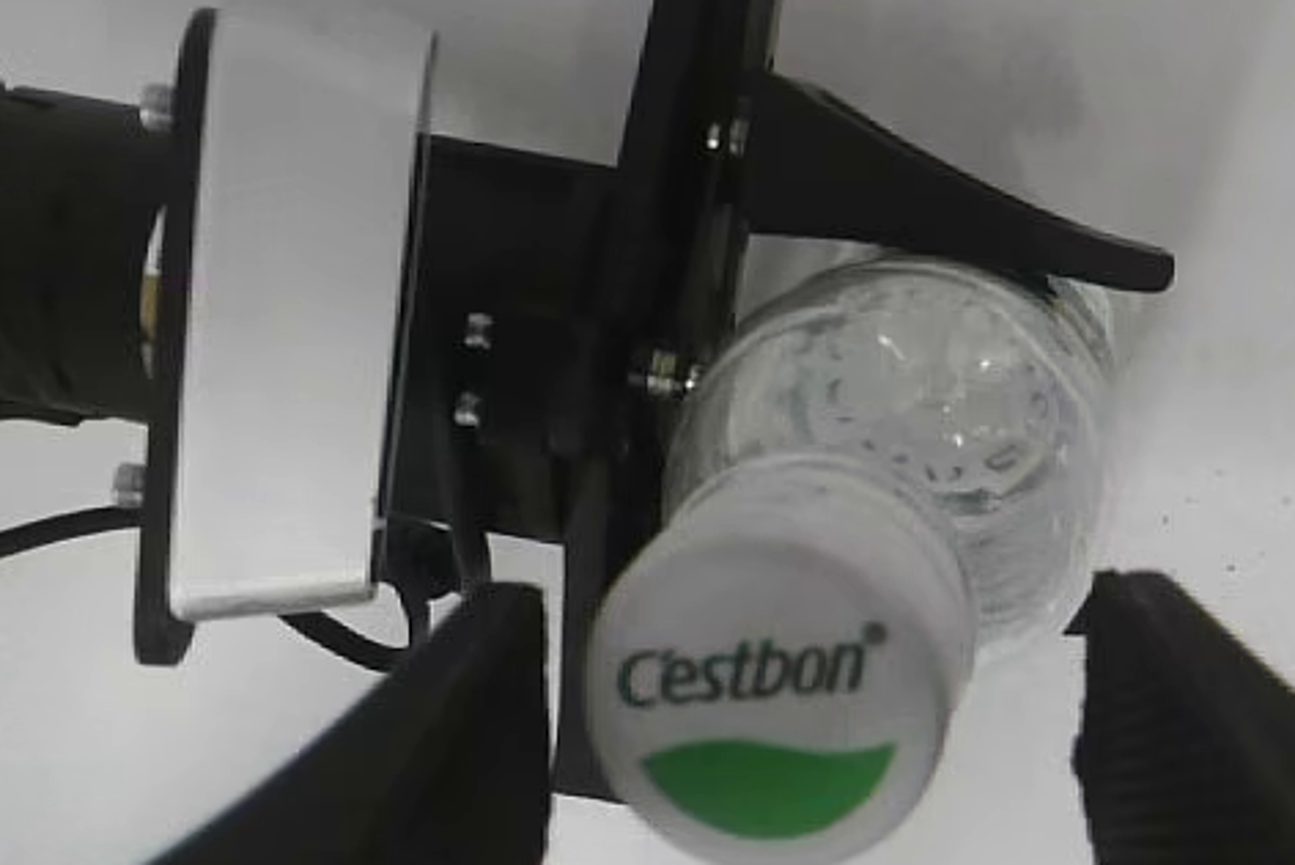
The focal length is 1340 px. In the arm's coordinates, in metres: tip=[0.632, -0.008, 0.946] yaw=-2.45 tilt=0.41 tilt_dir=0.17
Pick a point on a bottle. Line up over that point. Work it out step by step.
Bottle: pixel (805, 594)
Spot straight below the gripper: (1004, 453)
Gap right in the picture ~ 0.011 m, after correcting for the viewing angle (in raw pixels, the point is left of the landing spot)
Gap up in the picture ~ 0.023 m, after correcting for the viewing angle (in raw pixels, the point is below the landing spot)
Picture right, in the arm's axes = (cos(yaw), sin(yaw)) = (cos(-2.45), sin(-2.45)) = (-0.770, -0.638)
Picture up, in the arm's axes = (-sin(yaw), cos(yaw)) = (0.638, -0.770)
Move = gap right * picture right + gap up * picture up = 0.011 * (-0.770, -0.638) + 0.023 * (0.638, -0.770) = (0.006, -0.025) m
New position = tip + move = (0.632, -0.008) + (0.006, -0.025) = (0.638, -0.033) m
Length of the move = sqrt(0.006**2 + (-0.025)**2) = 0.026 m
Lined up already (within 0.02 m)? 0.026 >= 0.02, so no
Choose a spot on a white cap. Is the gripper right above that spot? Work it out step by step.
White cap: pixel (780, 657)
Spot straight below the gripper: (1004, 453)
Gap right in the picture ~ 0.011 m, after correcting for the viewing angle (in raw pixels, the point is left of the landing spot)
Gap up in the picture ~ 0.019 m, after correcting for the viewing angle (in raw pixels, the point is below the landing spot)
Picture right, in the arm's axes = (cos(yaw), sin(yaw)) = (cos(-2.45), sin(-2.45)) = (-0.770, -0.638)
Picture up, in the arm's axes = (-sin(yaw), cos(yaw)) = (0.638, -0.770)
Move = gap right * picture right + gap up * picture up = 0.011 * (-0.770, -0.638) + 0.019 * (0.638, -0.770) = (0.004, -0.022) m
New position = tip + move = (0.632, -0.008) + (0.004, -0.022) = (0.636, -0.030) m
Length of the move = sqrt(0.004**2 + (-0.022)**2) = 0.022 m
Lined up (within 0.02 m)? 0.022 >= 0.02, so no
